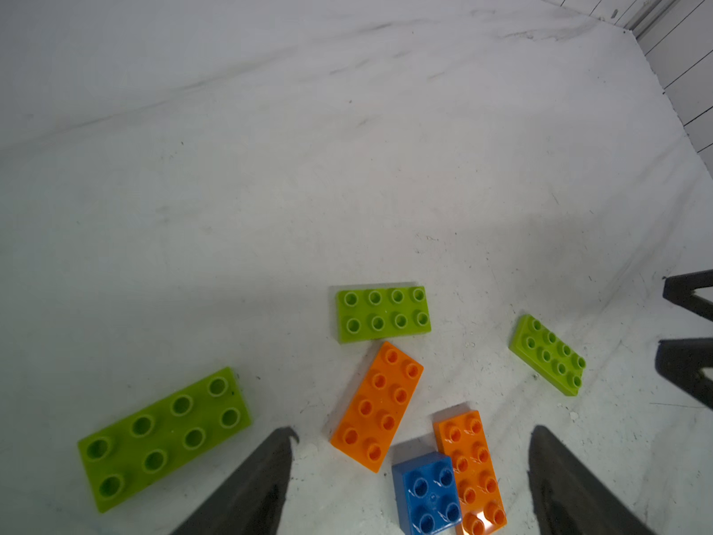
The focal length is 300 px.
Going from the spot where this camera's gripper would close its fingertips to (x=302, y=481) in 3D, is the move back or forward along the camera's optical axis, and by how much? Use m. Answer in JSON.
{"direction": "forward", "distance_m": 0.075}

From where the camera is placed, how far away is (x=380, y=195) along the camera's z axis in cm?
24.3

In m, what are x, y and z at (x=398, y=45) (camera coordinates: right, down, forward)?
(0.046, -0.217, 0.310)

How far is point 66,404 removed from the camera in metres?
0.162

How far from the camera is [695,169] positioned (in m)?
0.397

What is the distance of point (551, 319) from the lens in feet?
0.796

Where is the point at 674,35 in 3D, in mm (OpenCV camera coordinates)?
(560, -384, 460)

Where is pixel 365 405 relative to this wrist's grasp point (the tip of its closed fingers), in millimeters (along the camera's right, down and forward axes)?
(-6, 26, 84)

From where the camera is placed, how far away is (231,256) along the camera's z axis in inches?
7.92

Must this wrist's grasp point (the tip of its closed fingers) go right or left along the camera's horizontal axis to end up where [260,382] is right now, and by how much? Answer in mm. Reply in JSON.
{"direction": "left", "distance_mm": 66}

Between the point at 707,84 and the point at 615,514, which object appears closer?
the point at 615,514

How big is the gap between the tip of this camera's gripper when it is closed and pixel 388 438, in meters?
0.093

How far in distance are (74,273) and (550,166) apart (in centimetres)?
40.1

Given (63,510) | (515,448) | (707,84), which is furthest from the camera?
(707,84)

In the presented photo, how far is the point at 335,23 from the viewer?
0.297 meters

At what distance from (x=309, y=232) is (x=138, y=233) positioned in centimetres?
9.8

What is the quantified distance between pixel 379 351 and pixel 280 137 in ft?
0.552

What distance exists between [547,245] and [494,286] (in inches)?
3.20

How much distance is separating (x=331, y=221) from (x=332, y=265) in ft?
0.108

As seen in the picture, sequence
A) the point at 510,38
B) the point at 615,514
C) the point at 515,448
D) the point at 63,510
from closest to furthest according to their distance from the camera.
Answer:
the point at 615,514 → the point at 63,510 → the point at 515,448 → the point at 510,38

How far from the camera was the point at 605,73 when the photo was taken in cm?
41.2

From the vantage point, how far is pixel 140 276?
0.612 ft

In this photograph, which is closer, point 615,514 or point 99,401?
point 615,514

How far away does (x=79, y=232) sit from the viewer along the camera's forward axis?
188 mm

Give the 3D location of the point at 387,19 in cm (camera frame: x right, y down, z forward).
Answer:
(3.5, -24.9, 32.0)

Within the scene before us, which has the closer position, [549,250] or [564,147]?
[549,250]
